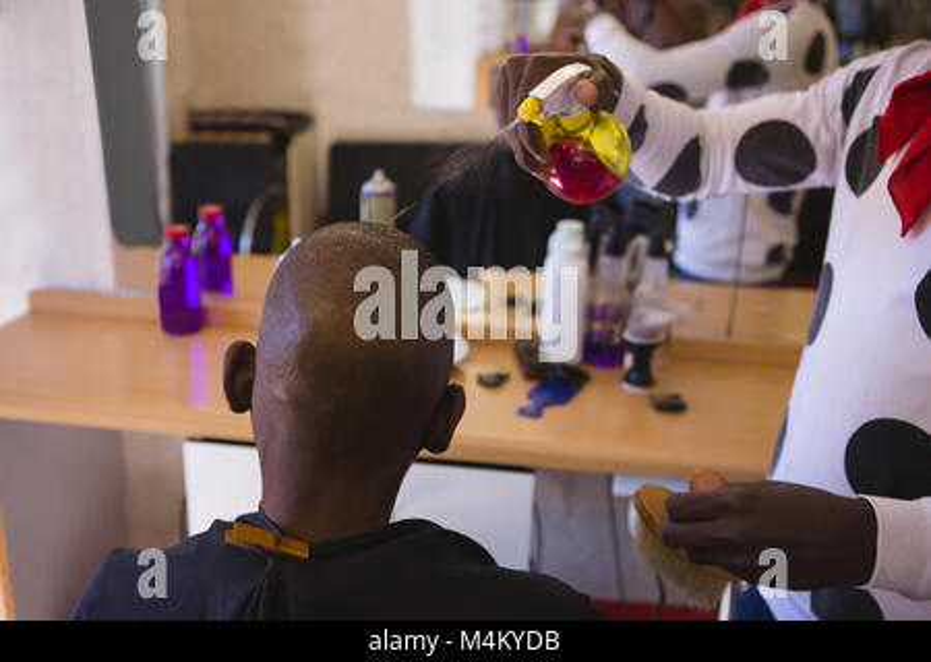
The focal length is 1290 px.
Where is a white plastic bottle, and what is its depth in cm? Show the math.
Location: (563, 294)
Opposite edges: (559, 363), (569, 220)
Size in the image = √((569 - 559)² + (363 - 220)²) = 143 px
Actual size ≈ 18.5 cm
Depth = focal length · actual size / size in the image = 1290 · 18.5 / 143 = 166.9 cm
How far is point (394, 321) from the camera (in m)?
0.960
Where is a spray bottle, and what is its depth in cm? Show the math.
Location: (578, 139)
Opposite edges: (549, 77), (605, 197)
Size in the image = √((605 - 549)² + (197 - 77)²) = 132 px
Actual size ≈ 11.3 cm
Depth = focal length · actual size / size in the image = 1290 · 11.3 / 132 = 110.4 cm
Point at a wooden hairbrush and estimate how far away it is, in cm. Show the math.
Location: (675, 559)
Opposite edges: (644, 485), (706, 607)
Size in the image = √((706 - 644)² + (607 - 485)²) = 137 px
Actual size ≈ 12.0 cm
Depth = focal length · actual size / size in the image = 1290 · 12.0 / 137 = 113.0 cm
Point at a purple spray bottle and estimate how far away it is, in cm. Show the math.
Location: (178, 284)
Opposite edges: (176, 226), (183, 334)
Size in the image = √((183 - 176)² + (334 - 226)²) = 108 px
Actual size ≈ 14.6 cm
Depth = focal length · actual size / size in the image = 1290 · 14.6 / 108 = 174.4 cm
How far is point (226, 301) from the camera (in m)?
1.770
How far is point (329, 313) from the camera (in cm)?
94.5
